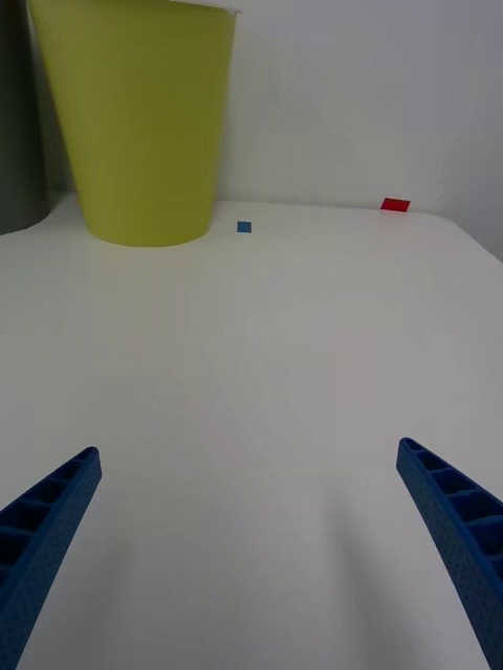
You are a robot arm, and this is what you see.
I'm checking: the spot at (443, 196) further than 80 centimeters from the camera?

no

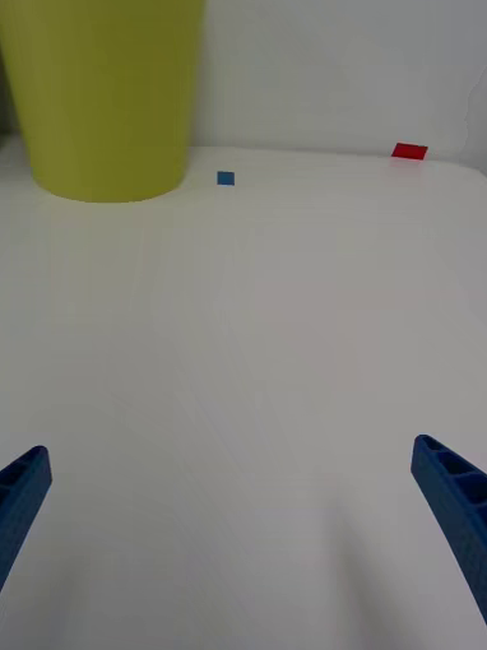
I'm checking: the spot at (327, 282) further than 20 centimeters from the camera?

yes

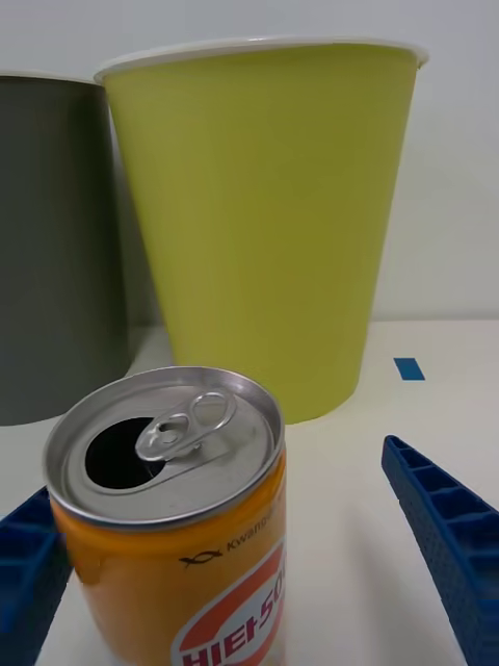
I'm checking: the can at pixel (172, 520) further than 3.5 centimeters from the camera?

yes

